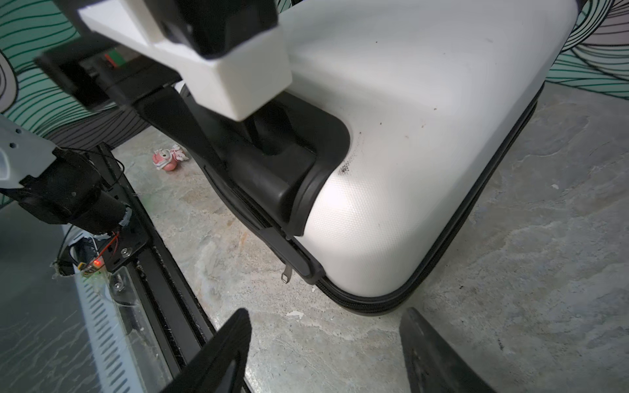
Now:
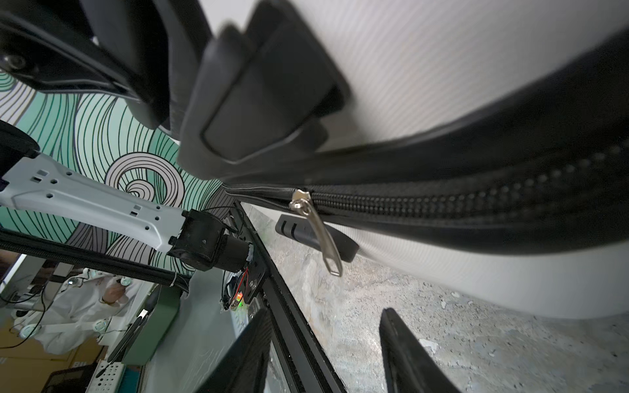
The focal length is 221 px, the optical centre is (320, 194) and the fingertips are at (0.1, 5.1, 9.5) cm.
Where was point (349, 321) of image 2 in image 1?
[240, 297]
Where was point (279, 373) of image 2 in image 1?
[151, 340]
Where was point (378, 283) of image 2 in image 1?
[272, 271]
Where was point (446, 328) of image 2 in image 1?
[310, 304]
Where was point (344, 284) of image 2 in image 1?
[241, 267]
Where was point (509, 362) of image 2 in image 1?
[338, 322]
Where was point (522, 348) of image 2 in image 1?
[346, 315]
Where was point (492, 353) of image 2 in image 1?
[332, 318]
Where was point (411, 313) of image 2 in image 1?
[291, 293]
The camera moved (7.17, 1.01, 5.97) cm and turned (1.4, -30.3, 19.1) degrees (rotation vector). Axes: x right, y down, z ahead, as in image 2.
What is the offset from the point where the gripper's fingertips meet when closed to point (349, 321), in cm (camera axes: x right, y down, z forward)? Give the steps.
In image 1: (240, 297)
Lens distortion: small, but non-square pixels can throw off triangulation
Estimated depth ≈ 24.9 cm
Right of the camera ≈ 3.3 cm
Down from the camera ≈ 13.3 cm
Offset = (right, down, depth) − fingertips = (3.3, 13.3, 24.9) − (0.1, 5.1, 9.5) = (3.2, 8.2, 15.4) cm
Is that point where the fingertips would close? no
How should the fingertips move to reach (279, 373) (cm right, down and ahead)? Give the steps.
In image 1: (151, 340)
Lens distortion: small
With the camera's turn undone = (151, 340) rotated by (-1.4, 30.3, -19.1) degrees = (335, 346)
Disparity in x = 335 − 279 = 56 px
Pixels from centre = 335 − 320 = 15 px
Depth = (focal length × move right − pixels from centre × move ahead) / disparity = (221 × 7.17 − 15 × 5.97) / 56 = (1584.57 − 89.55) / 56 = 1495.02 / 56 = 26.7 cm
Right of the camera ≈ -4.9 cm
Down from the camera ≈ 20.2 cm
Offset = (right, down, depth) − fingertips = (-4.9, 20.2, 26.7) − (0.1, 5.1, 9.5) = (-5.0, 15.1, 17.2) cm
Is that point where the fingertips would close? no
